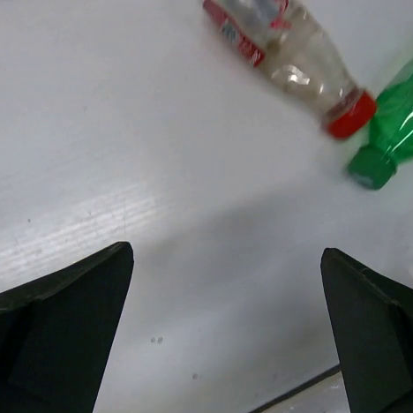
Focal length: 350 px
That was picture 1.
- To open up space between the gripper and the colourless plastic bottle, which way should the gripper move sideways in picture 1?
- Left.
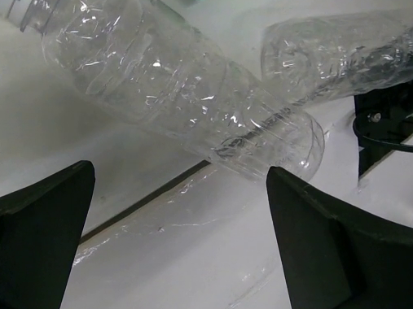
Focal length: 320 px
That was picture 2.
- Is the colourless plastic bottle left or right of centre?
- Left.
